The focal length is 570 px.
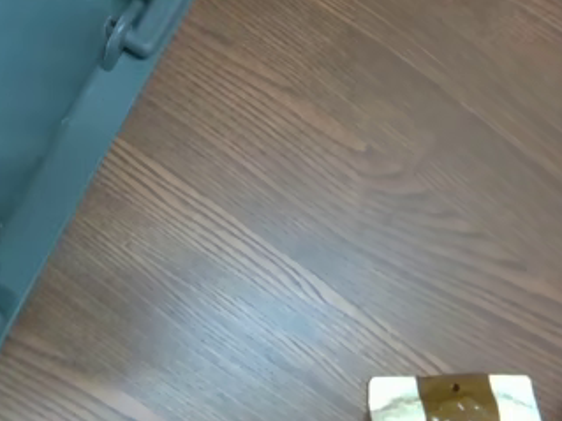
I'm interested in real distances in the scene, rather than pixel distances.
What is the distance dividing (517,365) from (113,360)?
1.151 ft

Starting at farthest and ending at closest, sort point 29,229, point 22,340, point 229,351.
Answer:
point 229,351, point 22,340, point 29,229

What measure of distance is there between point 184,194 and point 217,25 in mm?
147

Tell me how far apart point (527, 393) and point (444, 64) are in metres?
0.305

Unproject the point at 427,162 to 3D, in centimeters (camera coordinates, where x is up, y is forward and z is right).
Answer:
(4.1, 52.1, 12.9)

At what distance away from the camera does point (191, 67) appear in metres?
0.476

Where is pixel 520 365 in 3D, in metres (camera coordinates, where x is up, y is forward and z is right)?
(-0.139, 0.515, 0.214)

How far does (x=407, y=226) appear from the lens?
506 mm

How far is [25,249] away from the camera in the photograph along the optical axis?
6.11 inches

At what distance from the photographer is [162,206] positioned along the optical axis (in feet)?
1.481

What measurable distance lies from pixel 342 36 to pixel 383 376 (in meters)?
0.296

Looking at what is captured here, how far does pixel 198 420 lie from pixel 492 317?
0.273 metres

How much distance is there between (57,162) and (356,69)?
0.393 m

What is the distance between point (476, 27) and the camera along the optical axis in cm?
55.7

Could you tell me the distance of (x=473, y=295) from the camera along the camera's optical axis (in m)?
0.513

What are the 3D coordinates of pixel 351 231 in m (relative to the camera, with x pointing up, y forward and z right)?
(-0.019, 0.491, 0.059)

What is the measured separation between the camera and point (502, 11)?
0.568 metres

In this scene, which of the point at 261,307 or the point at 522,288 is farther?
the point at 522,288

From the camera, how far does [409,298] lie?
496 mm

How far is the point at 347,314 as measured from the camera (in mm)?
479

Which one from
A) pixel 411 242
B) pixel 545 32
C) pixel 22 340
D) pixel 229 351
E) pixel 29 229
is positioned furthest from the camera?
pixel 545 32

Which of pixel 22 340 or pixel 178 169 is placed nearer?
pixel 22 340

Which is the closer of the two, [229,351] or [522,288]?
[229,351]
